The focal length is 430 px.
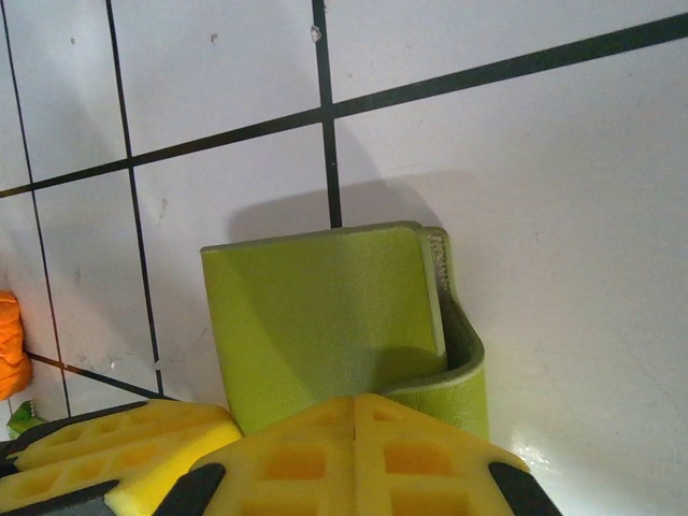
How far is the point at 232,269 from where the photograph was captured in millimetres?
116

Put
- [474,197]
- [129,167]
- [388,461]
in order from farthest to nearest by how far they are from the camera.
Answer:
[129,167] > [474,197] > [388,461]

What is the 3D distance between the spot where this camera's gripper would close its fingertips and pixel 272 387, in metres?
0.03

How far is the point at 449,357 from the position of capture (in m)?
0.09

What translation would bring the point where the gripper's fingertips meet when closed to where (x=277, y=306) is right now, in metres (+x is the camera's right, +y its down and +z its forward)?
(-0.019, -0.023, 0.015)

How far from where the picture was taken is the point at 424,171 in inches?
3.94

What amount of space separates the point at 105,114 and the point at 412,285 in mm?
158

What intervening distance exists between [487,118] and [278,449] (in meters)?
0.08

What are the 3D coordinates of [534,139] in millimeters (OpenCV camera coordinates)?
(39, -25, 85)

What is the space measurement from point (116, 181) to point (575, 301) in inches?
6.89

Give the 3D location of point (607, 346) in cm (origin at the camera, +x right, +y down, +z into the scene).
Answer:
(5.2, 1.7, 8.3)

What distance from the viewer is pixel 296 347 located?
0.11 metres

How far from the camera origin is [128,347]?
0.630 feet

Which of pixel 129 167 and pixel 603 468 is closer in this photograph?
pixel 603 468

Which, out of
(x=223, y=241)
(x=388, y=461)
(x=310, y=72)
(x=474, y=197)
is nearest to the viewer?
(x=388, y=461)

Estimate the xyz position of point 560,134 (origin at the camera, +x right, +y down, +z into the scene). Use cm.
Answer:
(4.3, -2.5, 8.3)

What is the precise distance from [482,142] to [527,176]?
1.2cm

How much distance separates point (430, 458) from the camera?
0.07m

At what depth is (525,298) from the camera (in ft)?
0.30

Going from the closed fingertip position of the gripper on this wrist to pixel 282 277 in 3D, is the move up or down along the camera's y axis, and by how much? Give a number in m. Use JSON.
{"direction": "up", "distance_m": 0.031}

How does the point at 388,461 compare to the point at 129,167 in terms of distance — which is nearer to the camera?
the point at 388,461

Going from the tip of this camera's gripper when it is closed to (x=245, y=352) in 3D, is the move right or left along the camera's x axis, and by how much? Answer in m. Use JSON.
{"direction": "left", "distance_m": 0.030}

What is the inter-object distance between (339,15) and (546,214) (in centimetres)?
7.1

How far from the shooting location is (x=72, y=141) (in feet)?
0.64

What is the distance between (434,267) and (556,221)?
0.03 meters

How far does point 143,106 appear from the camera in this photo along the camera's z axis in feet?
0.52

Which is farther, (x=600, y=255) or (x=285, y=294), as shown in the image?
(x=285, y=294)
